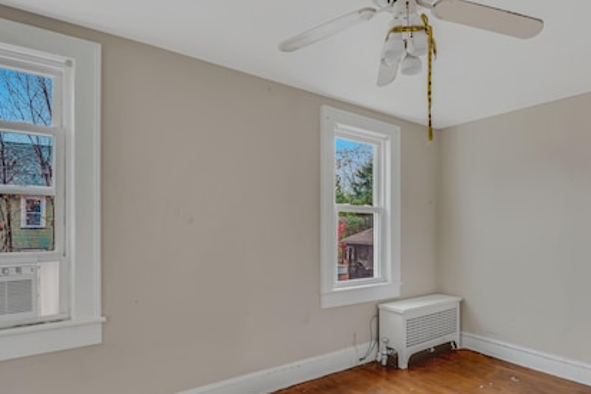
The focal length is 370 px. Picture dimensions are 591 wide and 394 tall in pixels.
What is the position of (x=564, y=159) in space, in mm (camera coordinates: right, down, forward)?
(2294, -314, 2960)

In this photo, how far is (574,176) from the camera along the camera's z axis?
2.88 m

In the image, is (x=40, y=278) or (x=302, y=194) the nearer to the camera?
(x=40, y=278)

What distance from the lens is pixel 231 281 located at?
8.76 ft

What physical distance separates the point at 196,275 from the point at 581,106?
3.29m

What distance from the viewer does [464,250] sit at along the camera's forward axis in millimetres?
3687

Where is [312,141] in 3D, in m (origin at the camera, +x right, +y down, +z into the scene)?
(0.16, -0.45, 3.15)

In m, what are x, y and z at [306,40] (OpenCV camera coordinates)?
(0.07, -0.71, 1.79)

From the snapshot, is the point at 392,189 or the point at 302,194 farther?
the point at 392,189

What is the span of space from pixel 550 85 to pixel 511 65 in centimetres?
59

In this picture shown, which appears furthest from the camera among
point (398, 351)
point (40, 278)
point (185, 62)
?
point (398, 351)

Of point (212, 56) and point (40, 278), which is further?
point (212, 56)

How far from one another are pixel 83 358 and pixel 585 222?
3.69 metres

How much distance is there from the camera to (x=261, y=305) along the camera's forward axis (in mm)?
2772

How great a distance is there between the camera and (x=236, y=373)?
2612mm

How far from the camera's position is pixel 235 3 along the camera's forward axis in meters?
2.03

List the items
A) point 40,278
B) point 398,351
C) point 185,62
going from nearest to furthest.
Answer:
1. point 40,278
2. point 185,62
3. point 398,351

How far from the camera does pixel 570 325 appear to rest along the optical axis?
9.10ft

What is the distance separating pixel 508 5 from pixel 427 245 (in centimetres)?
255

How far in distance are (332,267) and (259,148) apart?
1.16 m

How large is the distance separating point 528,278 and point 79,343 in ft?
11.4

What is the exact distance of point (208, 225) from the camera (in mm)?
2623

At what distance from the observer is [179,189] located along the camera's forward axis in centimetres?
254
